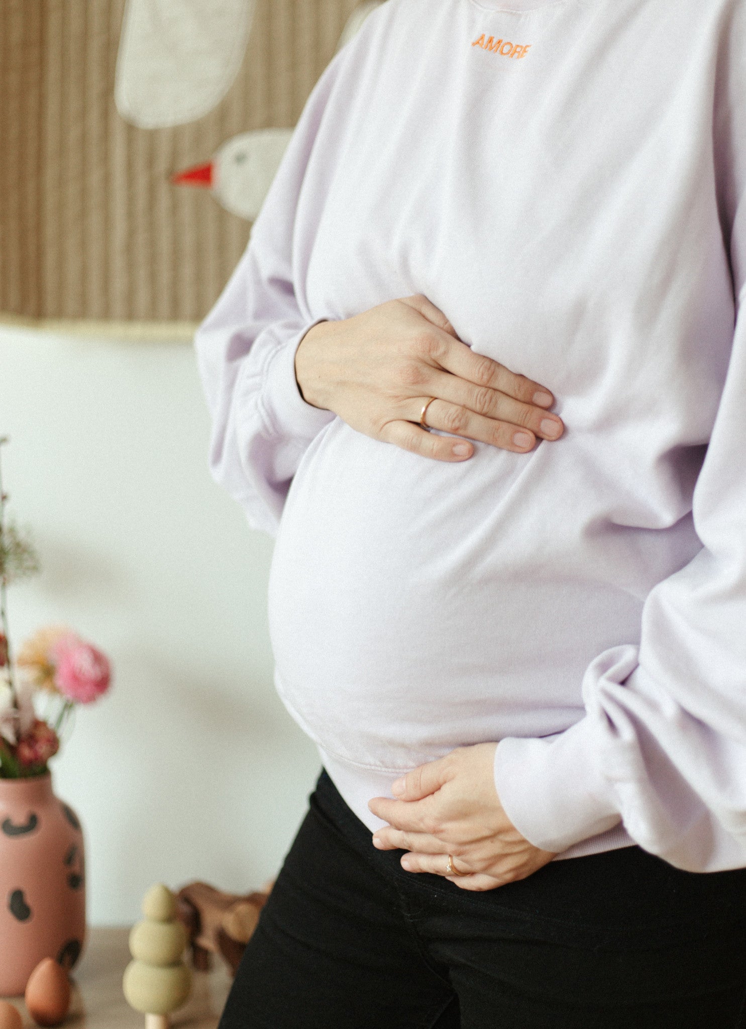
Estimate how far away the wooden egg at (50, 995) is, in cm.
110.9
